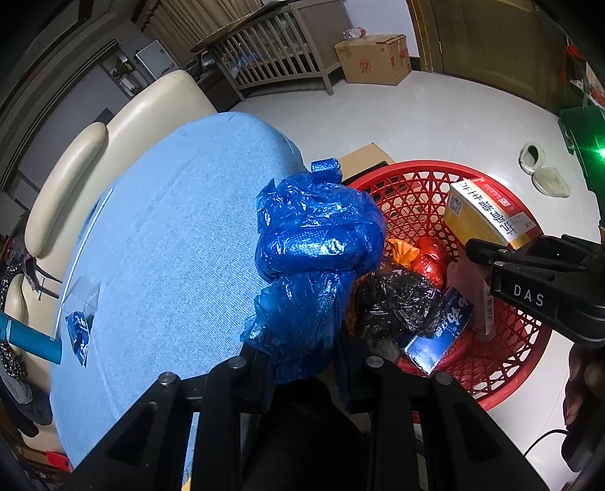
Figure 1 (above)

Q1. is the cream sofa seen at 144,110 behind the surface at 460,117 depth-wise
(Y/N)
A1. N

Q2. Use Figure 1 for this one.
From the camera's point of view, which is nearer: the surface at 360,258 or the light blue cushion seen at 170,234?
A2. the surface at 360,258

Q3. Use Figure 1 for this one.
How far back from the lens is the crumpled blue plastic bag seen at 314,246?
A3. 8.7 cm

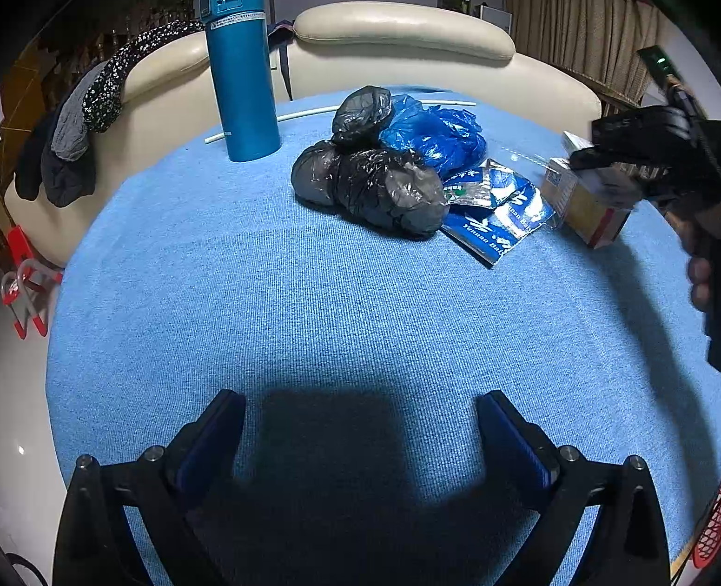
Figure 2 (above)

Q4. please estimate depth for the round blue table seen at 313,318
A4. 14.0 cm

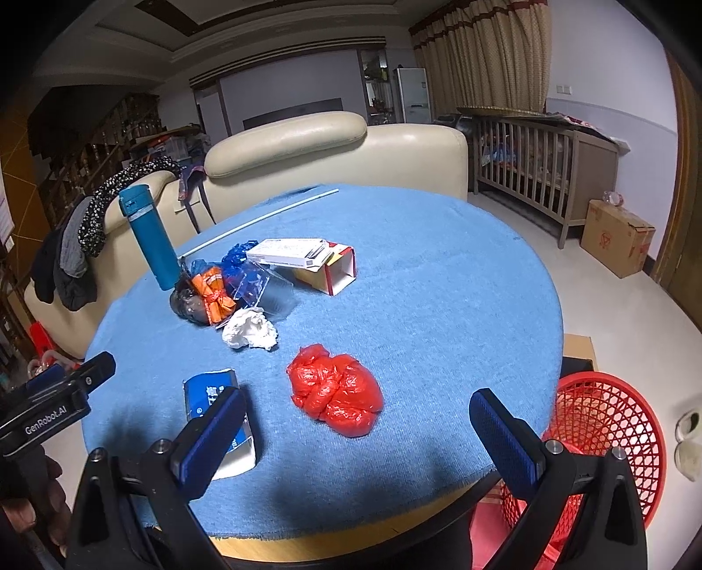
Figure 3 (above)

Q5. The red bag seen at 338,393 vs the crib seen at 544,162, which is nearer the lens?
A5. the red bag

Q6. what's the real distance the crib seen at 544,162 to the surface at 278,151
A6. 175.6 cm

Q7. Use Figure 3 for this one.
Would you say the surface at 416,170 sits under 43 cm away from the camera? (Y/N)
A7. N

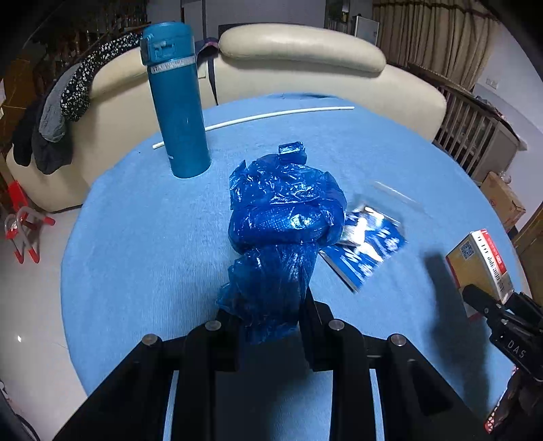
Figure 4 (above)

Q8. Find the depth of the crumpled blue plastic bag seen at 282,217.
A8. 8.8 cm

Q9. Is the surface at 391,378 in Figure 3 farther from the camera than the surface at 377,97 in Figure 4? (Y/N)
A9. N

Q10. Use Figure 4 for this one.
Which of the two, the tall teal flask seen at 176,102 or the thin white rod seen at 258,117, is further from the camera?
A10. the thin white rod

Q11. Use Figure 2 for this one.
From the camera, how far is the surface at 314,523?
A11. 7.9 cm

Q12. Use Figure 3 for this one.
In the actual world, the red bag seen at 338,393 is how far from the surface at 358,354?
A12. 7.8 cm

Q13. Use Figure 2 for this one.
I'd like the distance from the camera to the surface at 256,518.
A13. 7.8 cm

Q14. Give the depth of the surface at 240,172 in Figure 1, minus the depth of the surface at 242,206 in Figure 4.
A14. 7.7 cm

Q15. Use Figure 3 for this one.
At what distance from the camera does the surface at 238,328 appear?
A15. 26.5 cm

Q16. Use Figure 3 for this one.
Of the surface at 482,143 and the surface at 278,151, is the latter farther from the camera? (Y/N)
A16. N

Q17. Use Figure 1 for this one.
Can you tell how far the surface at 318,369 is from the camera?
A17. 9.0 cm

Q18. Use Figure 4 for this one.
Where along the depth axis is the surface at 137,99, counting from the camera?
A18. 53.8 cm

